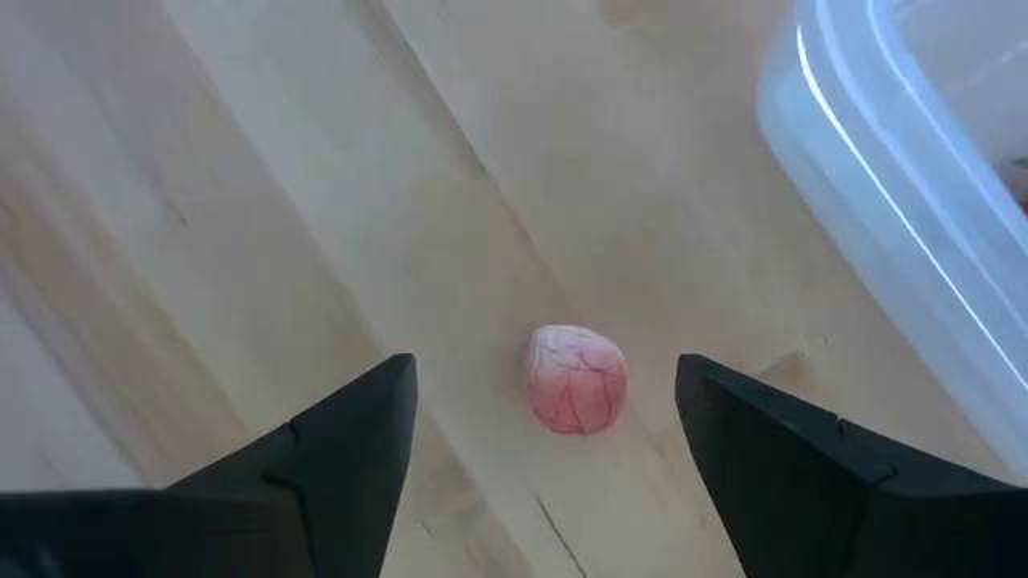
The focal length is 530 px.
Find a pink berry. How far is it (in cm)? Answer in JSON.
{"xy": [574, 382], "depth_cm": 11.3}
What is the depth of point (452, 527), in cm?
13.9
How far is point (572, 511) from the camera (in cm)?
13.7
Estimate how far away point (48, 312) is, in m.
0.138
